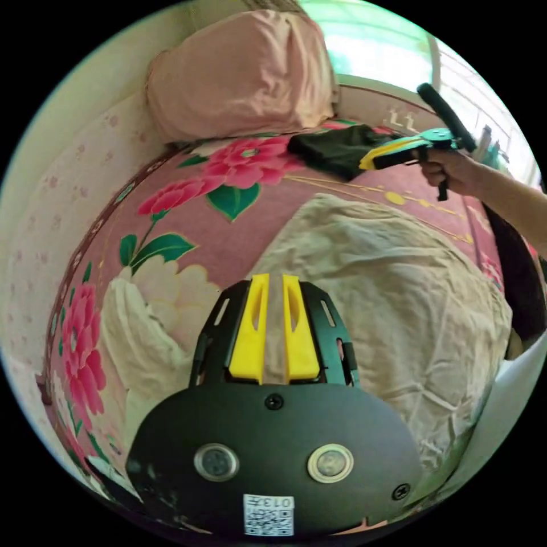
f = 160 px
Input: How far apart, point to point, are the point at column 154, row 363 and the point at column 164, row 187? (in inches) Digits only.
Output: 27.0
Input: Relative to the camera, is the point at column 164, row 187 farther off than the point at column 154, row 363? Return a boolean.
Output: True
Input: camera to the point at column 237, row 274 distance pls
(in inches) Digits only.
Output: 11.4
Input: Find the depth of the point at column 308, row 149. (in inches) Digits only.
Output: 16.3
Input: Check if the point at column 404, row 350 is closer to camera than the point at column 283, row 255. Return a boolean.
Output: True
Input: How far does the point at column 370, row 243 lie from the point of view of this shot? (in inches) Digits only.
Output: 10.6
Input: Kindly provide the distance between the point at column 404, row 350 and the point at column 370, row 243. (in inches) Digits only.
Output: 7.7
